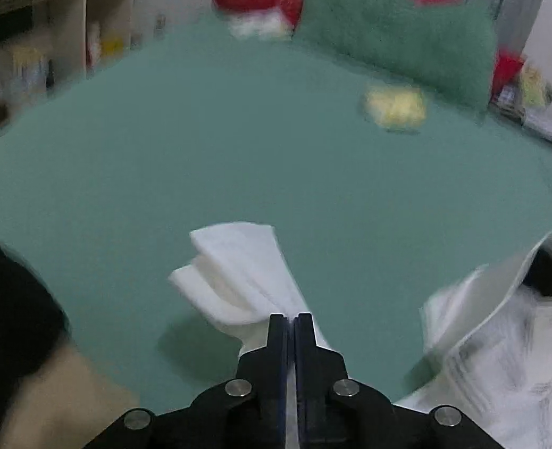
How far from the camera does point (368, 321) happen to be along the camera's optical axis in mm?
247

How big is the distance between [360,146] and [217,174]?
22.8cm

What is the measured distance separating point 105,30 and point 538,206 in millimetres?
1857

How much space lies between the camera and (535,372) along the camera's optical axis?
206 mm

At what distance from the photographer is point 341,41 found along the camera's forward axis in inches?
32.52

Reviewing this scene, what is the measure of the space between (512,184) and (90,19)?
1846 mm

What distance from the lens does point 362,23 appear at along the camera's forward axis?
80.0cm

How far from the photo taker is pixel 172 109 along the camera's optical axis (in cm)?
43.8

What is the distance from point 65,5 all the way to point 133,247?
4.737ft

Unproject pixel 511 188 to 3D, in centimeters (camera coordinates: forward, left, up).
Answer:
(50.0, -44.2, 7.3)

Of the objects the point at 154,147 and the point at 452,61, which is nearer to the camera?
the point at 154,147

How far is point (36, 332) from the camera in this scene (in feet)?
0.436

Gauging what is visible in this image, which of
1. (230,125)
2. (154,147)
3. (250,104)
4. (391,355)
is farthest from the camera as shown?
(250,104)

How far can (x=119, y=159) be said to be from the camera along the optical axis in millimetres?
334

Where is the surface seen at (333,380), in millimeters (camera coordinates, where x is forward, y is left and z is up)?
(84, -16, -44)

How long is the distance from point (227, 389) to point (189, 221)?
227 mm

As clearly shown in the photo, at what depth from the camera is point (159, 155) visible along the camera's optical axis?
0.352 metres

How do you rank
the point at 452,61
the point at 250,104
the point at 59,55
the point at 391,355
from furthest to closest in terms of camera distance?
1. the point at 59,55
2. the point at 452,61
3. the point at 250,104
4. the point at 391,355

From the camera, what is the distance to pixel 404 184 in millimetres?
407

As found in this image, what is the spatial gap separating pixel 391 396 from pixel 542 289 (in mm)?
173

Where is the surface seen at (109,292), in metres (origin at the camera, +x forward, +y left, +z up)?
(0.220, 0.125, -0.050)

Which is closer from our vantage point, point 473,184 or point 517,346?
point 517,346
